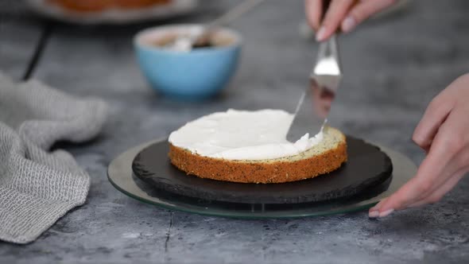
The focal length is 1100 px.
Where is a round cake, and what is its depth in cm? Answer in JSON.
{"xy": [254, 149], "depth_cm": 102.4}
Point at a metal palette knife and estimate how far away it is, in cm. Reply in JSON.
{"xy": [318, 92], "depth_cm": 115.8}
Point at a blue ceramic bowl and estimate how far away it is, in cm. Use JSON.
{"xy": [187, 64], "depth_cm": 139.6}
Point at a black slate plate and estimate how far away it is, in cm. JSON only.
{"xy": [296, 192], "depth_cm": 99.0}
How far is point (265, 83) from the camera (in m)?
1.521
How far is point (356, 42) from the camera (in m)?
1.718
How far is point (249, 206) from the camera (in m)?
0.986
